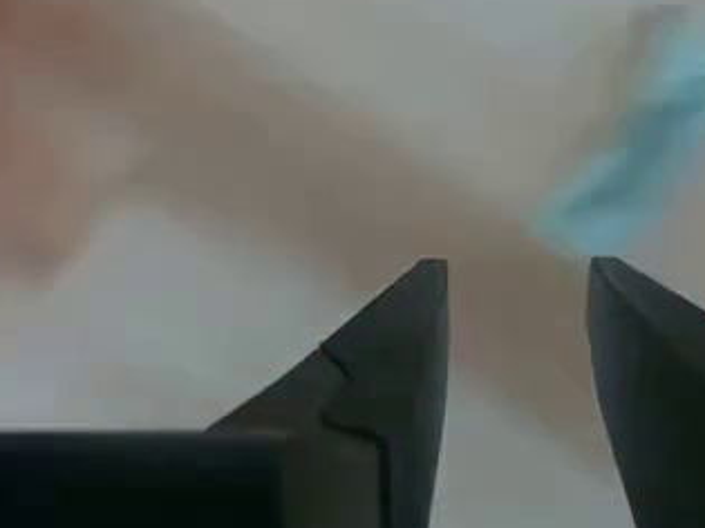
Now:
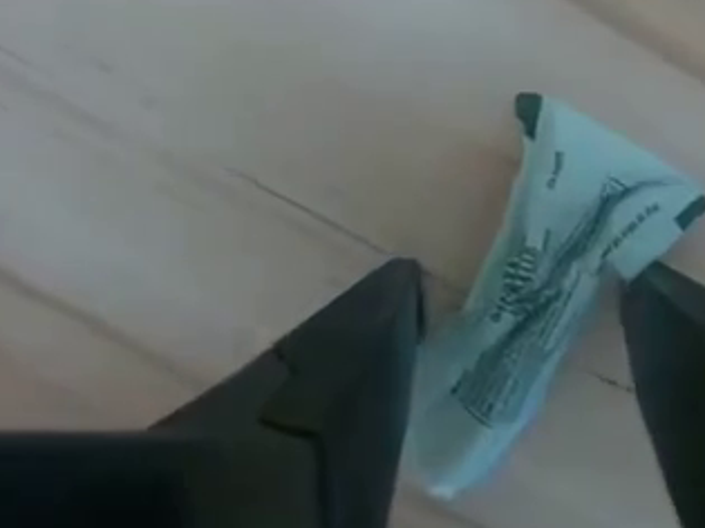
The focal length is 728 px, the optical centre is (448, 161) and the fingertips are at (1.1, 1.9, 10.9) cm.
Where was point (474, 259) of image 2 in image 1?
[608, 113]
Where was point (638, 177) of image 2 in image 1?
out of view
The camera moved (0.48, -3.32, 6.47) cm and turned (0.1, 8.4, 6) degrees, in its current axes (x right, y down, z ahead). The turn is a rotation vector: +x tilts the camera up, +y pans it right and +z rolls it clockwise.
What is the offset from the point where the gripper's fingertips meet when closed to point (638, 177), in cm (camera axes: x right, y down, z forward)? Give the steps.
In image 1: out of view, so can't triangulate
Depth ≈ 10.3 cm
Right of the camera = (x - centre x) * depth / focal length = (638 - 448) * 10.3 / 728 = 2.7 cm
Down from the camera = (y - centre y) * depth / focal length = (177 - 161) * 10.3 / 728 = 0.2 cm
From the fingertips = (right, down, depth) - fingertips = (2.7, 0.2, 10.3) - (1.1, 1.9, 10.9) = (1.6, -1.7, -0.6) cm
Between the fingers? maybe
